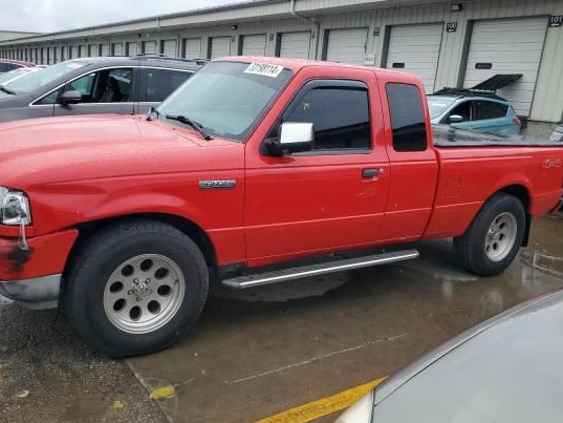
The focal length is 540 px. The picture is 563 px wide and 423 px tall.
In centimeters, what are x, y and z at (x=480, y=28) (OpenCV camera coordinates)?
(512, -469, 1406)

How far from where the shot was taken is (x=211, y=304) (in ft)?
14.3

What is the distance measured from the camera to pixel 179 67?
743 cm

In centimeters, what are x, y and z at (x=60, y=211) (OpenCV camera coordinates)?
(-123, 0, 293)

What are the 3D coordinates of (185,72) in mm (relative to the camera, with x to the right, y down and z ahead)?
(-1347, -1930, 7468)

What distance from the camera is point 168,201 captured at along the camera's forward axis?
324cm

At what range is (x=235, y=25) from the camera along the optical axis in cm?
2192

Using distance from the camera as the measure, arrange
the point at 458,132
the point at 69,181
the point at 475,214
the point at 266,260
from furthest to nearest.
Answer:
1. the point at 458,132
2. the point at 475,214
3. the point at 266,260
4. the point at 69,181

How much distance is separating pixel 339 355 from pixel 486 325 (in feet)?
5.34

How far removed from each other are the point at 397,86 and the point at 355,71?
17.0 inches

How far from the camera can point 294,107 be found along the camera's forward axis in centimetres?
377

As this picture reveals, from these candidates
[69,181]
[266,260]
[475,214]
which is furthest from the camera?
[475,214]

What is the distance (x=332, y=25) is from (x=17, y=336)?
16356mm

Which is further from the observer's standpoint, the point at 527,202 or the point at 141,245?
the point at 527,202

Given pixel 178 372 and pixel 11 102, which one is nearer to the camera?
pixel 178 372

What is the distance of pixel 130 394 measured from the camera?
119 inches

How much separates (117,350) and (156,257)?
2.06 feet

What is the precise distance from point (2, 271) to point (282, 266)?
1.95m

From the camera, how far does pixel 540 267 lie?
6088 millimetres

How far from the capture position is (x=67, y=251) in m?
3.03

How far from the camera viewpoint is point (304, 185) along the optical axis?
3780 millimetres

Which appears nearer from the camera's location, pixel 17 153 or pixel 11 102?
pixel 17 153

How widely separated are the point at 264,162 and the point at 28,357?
195 cm
